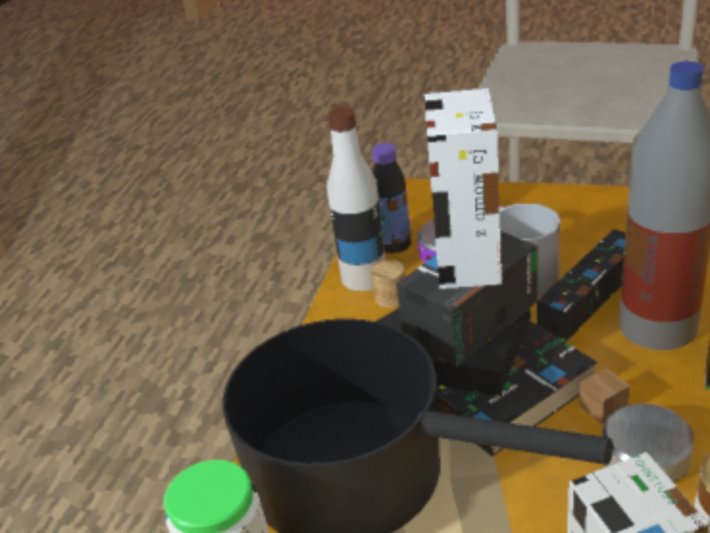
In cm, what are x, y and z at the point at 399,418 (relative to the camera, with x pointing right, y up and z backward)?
(4.7, -16.1, -95.0)

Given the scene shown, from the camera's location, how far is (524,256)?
3.042ft

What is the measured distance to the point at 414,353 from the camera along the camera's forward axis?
88.5cm

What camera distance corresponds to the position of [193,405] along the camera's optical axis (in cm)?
191.5

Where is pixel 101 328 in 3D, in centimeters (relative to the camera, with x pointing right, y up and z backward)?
(-60.4, -14.8, -217.9)

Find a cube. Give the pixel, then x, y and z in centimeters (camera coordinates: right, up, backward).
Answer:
[603, 395], at (25.0, -12.9, -89.8)

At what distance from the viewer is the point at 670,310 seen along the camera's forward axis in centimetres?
96.0

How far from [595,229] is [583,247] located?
0.143 feet

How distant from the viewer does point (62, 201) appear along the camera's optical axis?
8.918ft

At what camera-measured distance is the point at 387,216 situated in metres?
1.178

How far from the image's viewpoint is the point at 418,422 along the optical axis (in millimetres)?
788

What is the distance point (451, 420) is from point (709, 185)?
352 mm

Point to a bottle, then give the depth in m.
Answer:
[391,199], 1.164 m

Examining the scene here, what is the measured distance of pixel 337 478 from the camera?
2.525ft
